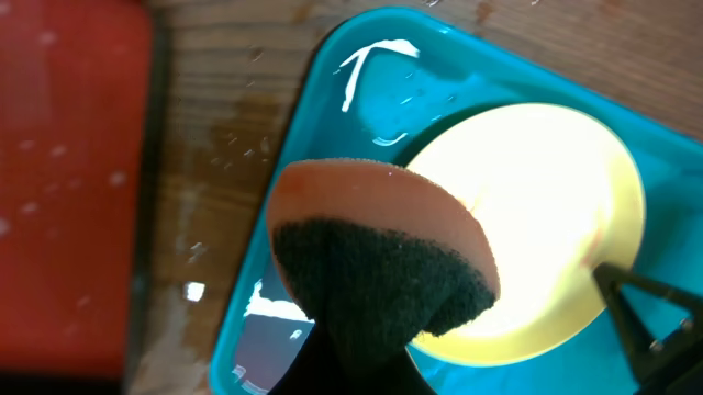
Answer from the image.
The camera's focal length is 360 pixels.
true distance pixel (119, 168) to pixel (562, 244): 304 millimetres
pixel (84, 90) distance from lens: 198 millimetres
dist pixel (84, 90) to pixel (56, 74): 15 millimetres
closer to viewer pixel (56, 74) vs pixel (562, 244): pixel (56, 74)
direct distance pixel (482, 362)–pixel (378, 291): 255 millimetres
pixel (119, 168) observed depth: 214 millimetres
